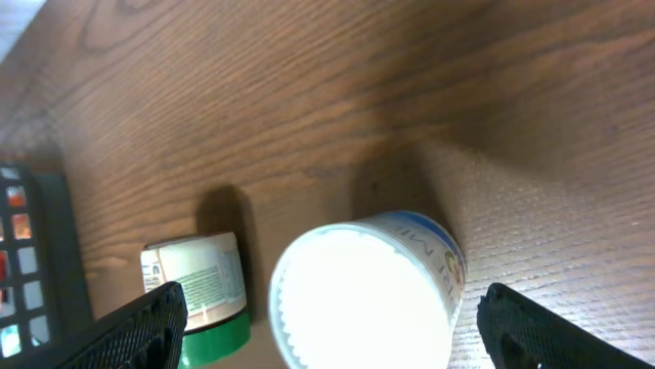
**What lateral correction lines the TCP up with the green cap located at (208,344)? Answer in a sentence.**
The left-right offset of the green cap located at (208,344) with respect to the end effector is 3.1 inches to the left.

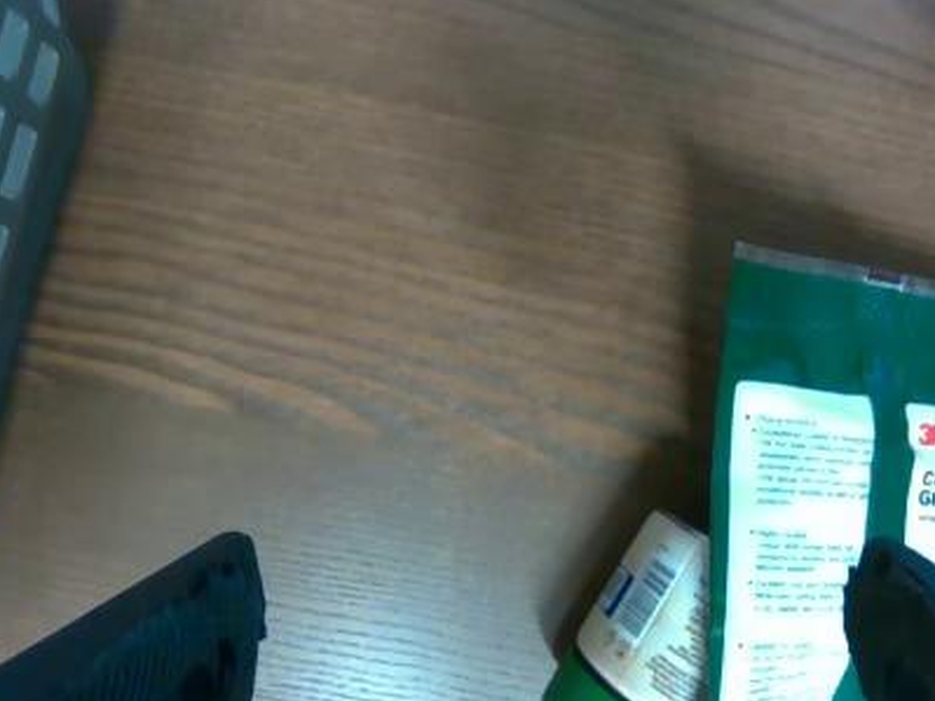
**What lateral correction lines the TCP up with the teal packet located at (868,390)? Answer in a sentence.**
The left-right offset of the teal packet located at (868,390) with respect to the end effector is 4.3 inches to the right.

